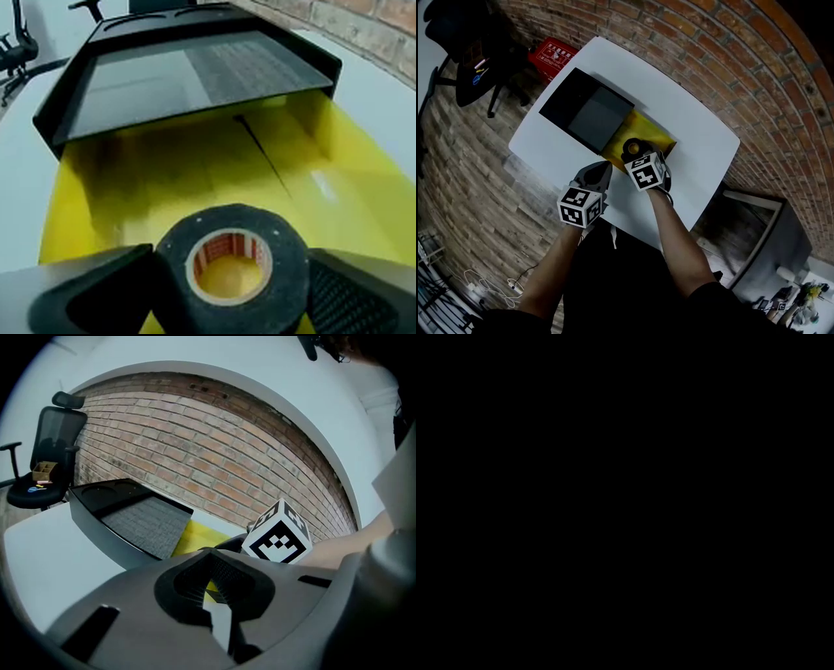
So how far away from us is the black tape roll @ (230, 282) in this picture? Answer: 0.118 m
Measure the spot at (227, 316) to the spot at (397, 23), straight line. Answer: 0.405 m
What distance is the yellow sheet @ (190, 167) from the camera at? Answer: 0.174 m
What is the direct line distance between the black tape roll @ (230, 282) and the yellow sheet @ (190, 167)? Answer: 0.088 m
